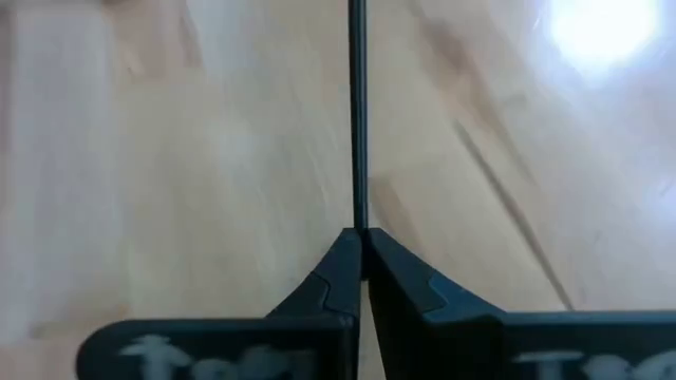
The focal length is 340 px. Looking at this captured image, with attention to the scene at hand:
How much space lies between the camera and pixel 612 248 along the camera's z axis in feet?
0.366

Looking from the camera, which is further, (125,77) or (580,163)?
(125,77)

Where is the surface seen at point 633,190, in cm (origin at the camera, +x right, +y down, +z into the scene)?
(10.4, 0.1, 11.9)

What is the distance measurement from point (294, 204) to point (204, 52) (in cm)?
8.9

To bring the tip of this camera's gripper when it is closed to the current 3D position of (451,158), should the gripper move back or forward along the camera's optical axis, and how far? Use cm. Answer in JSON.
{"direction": "forward", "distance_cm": 1.9}

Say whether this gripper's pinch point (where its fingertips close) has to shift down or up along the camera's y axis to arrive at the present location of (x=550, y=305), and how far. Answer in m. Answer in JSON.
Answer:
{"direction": "down", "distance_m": 0.018}

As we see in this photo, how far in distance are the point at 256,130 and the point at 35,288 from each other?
0.095 metres

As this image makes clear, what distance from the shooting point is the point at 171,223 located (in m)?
0.125

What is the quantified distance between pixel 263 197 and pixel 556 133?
11.3 centimetres

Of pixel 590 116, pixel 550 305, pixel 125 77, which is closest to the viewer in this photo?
pixel 550 305

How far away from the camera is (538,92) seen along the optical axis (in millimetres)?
138

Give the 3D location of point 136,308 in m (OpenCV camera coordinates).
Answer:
(-0.066, 0.040, 0.113)

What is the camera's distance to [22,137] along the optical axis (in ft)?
0.474

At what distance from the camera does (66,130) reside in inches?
5.70

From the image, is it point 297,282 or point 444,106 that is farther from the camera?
point 444,106

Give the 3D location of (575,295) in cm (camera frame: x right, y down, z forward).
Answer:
(7.5, 3.4, 10.7)

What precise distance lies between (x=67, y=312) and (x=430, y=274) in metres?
0.120

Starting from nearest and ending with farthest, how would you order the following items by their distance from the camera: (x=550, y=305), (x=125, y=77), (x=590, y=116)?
(x=550, y=305) < (x=590, y=116) < (x=125, y=77)

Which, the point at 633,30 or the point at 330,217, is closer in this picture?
the point at 330,217

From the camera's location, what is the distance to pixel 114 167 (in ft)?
0.446

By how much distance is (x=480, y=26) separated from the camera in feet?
0.506

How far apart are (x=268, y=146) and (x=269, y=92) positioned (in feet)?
0.087

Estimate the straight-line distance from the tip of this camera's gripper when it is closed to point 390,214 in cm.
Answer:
1.7

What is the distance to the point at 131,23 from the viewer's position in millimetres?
169

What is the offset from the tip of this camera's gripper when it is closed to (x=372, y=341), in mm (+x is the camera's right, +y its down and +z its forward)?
(1, 29, -4)

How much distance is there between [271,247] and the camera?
119 mm

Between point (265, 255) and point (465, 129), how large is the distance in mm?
89
